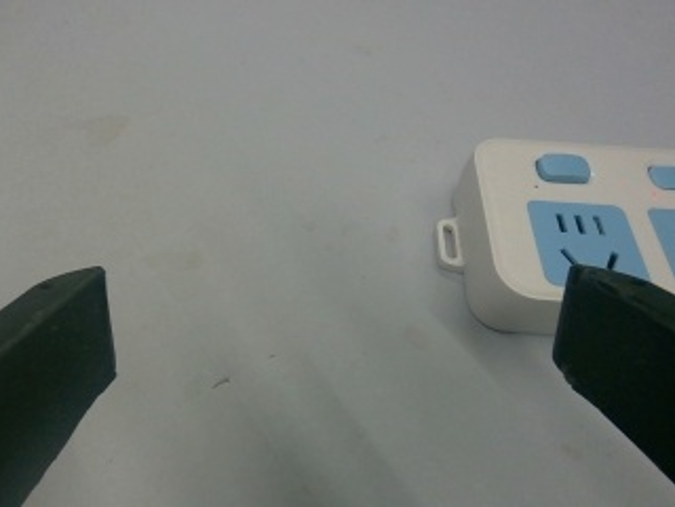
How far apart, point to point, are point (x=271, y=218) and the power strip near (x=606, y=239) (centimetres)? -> 12.2 cm.
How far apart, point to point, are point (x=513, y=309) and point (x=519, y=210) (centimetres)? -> 3.6 cm.
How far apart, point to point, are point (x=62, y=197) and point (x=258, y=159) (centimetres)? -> 8.6 cm.
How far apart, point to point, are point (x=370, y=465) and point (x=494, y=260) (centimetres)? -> 7.7 cm.
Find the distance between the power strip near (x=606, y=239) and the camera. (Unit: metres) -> 0.164 m.
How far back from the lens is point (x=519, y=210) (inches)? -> 6.6 in.
